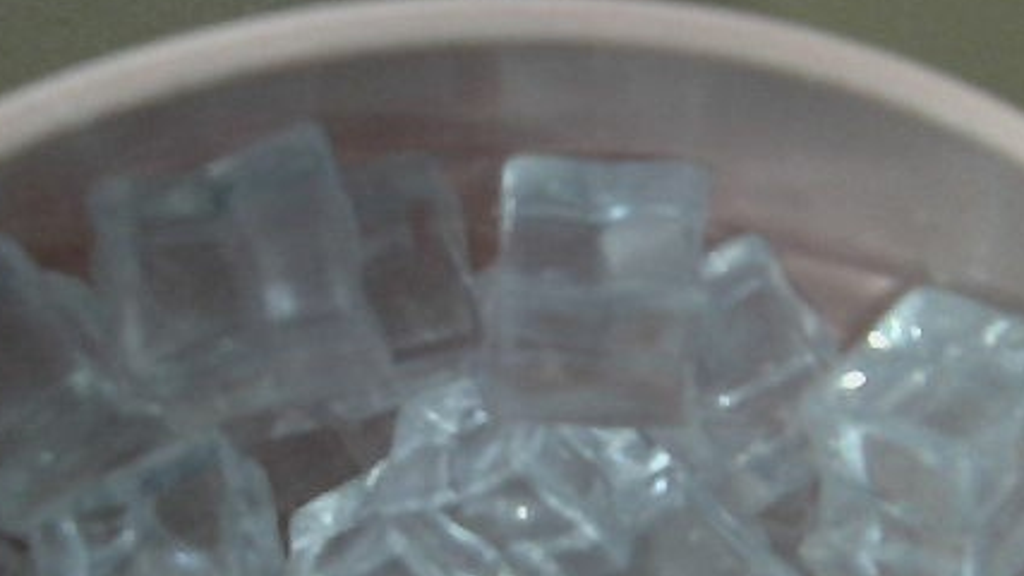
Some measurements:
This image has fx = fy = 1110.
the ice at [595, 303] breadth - 0.02 m
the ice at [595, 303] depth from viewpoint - 0.12 m
